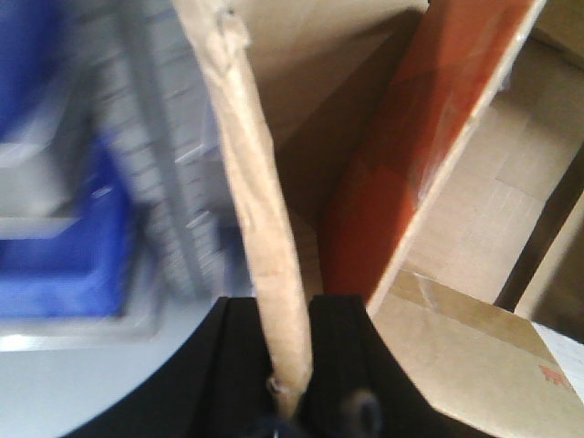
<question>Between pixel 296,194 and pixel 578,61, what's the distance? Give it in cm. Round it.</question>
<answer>21</answer>
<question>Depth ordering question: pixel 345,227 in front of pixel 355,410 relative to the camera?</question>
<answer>No</answer>
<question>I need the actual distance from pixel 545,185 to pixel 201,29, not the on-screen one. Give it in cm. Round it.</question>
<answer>32</answer>
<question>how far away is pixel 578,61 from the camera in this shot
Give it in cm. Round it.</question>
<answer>30</answer>
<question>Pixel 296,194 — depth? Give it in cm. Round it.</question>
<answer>30</answer>
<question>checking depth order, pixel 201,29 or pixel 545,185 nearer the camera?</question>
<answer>pixel 201,29</answer>
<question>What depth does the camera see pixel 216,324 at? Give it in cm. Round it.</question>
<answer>9</answer>
